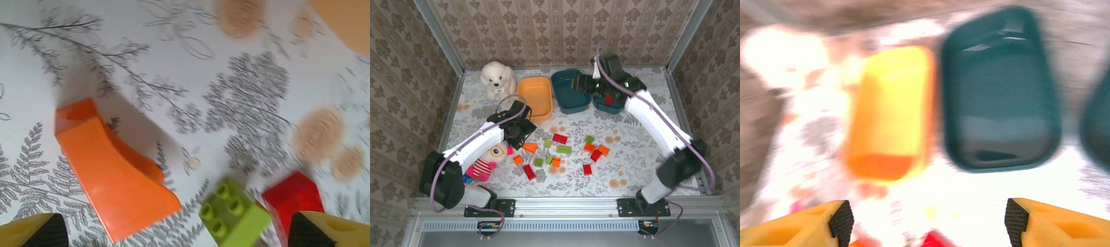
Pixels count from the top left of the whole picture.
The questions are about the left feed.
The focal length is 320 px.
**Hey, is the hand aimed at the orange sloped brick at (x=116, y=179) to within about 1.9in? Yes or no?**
yes

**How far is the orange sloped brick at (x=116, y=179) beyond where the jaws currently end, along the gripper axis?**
~45mm

